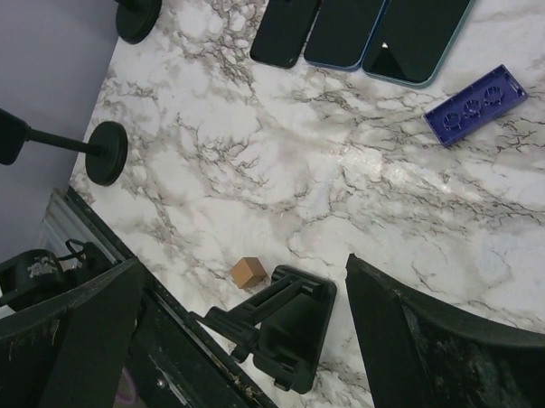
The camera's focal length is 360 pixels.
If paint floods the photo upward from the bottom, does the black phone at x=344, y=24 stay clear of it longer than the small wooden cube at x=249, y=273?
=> Yes.
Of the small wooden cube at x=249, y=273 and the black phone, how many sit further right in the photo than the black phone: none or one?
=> None.
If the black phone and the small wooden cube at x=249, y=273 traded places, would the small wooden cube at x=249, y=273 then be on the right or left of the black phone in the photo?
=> Right.
